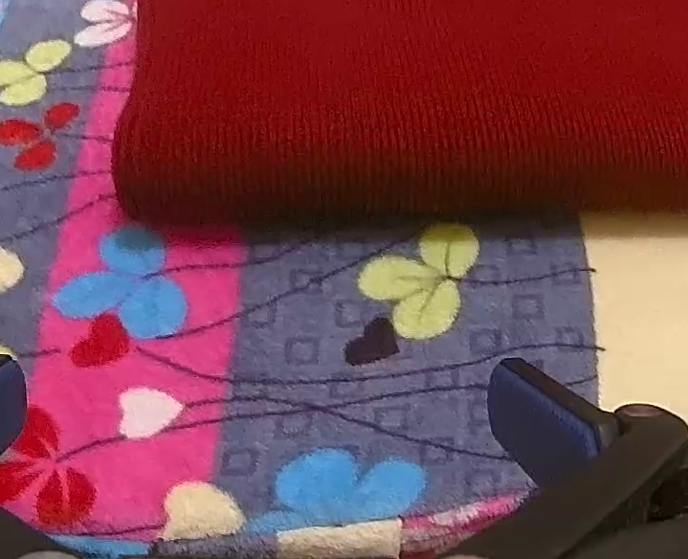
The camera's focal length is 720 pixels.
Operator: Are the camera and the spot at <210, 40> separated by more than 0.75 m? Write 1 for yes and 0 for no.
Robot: 0
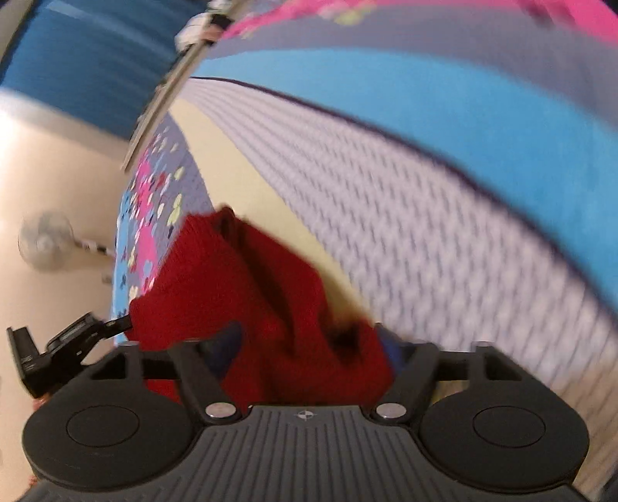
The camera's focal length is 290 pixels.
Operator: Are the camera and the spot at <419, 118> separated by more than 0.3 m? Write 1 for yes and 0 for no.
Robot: 0
